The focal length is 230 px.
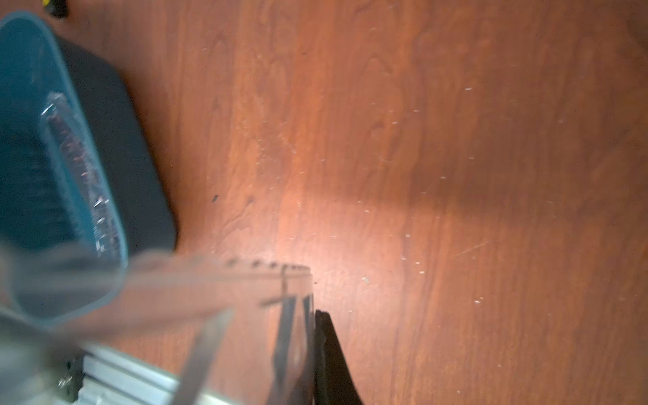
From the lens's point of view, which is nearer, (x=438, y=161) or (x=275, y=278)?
(x=438, y=161)

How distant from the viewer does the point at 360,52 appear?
7.32 inches

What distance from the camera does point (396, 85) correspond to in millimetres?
182

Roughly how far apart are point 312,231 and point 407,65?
0.488 ft

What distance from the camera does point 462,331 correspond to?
7.31 inches

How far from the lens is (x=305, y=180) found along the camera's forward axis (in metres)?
0.204

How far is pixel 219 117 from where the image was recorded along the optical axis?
21.9 cm

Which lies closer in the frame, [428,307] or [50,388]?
[428,307]

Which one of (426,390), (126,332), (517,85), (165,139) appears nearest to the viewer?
(517,85)

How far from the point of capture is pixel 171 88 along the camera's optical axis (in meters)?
0.228

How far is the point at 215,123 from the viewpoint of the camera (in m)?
0.220

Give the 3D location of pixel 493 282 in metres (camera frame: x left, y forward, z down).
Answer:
(-0.139, 0.178, 0.060)

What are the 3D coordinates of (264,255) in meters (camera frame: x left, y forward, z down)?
(0.050, 0.219, 0.050)

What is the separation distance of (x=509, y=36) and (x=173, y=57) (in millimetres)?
289

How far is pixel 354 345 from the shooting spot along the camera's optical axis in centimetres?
20.6

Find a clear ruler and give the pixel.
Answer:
(227, 298)

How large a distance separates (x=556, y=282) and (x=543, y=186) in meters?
0.068

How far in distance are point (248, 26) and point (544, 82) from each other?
0.238 metres
